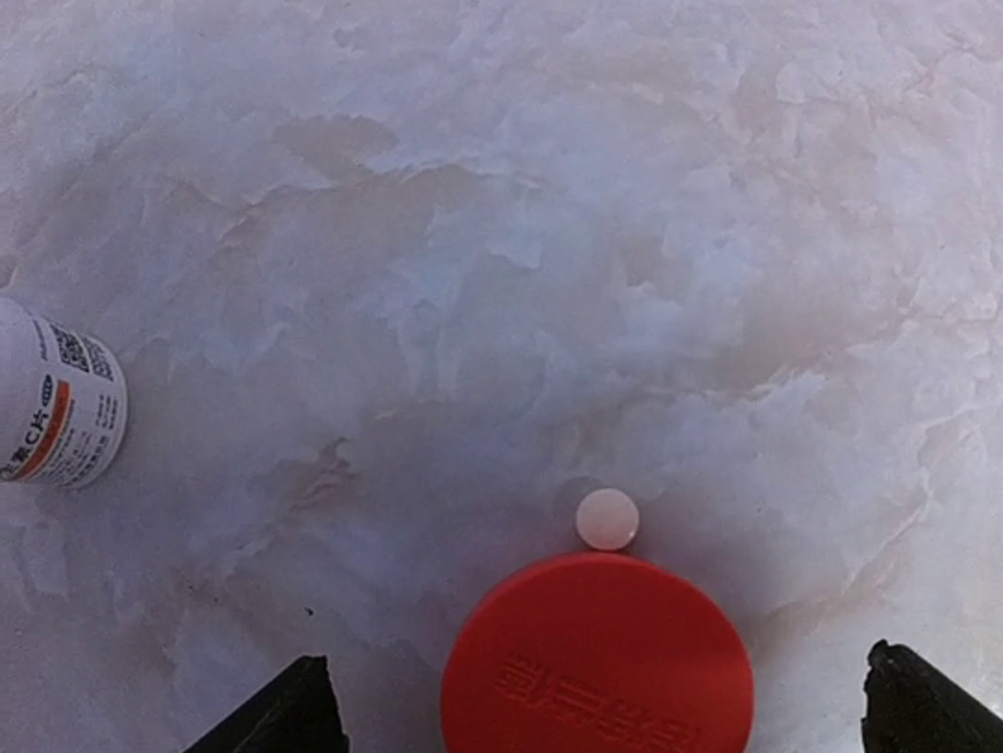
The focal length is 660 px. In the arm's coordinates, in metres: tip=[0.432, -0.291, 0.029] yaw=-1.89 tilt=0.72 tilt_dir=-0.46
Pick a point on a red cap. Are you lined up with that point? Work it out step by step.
Red cap: pixel (598, 692)
Where the gripper would land, going straight down: (602, 693)
Offset right in the image ≈ 0.000 m
Offset up in the image ≈ 0.001 m
Image right, in the arm's axes = (cos(yaw), sin(yaw)) = (cos(-1.89), sin(-1.89)) = (-0.314, -0.949)
Image up, in the arm's axes = (-sin(yaw), cos(yaw)) = (0.949, -0.314)
Move = offset right * image right + offset up * image up = 0.000 * (-0.314, -0.949) + 0.001 * (0.949, -0.314) = (0.001, 0.000) m
Target = tip + move = (0.432, -0.291) + (0.001, 0.000) = (0.433, -0.291) m
Distance to move = sqrt(0.001^2 + 0.000^2) = 0.001 m
Lined up (within 0.02 m)? 0.001 < 0.02, so yes
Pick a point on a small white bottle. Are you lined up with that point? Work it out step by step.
Small white bottle: pixel (63, 387)
Where the gripper would land, going straight down: (602, 693)
Offset right in the image ≈ -0.096 m
Offset up in the image ≈ 0.048 m
Image right, in the arm's axes = (cos(yaw), sin(yaw)) = (cos(-1.89), sin(-1.89)) = (-0.314, -0.949)
Image up, in the arm's axes = (-sin(yaw), cos(yaw)) = (0.949, -0.314)
Move = offset right * image right + offset up * image up = -0.096 * (-0.314, -0.949) + 0.048 * (0.949, -0.314) = (0.076, 0.076) m
Target = tip + move = (0.432, -0.291) + (0.076, 0.076) = (0.508, -0.215) m
Distance to move = sqrt(0.076^2 + 0.076^2) = 0.107 m
Lined up (within 0.02 m)? 0.107 >= 0.02, so no
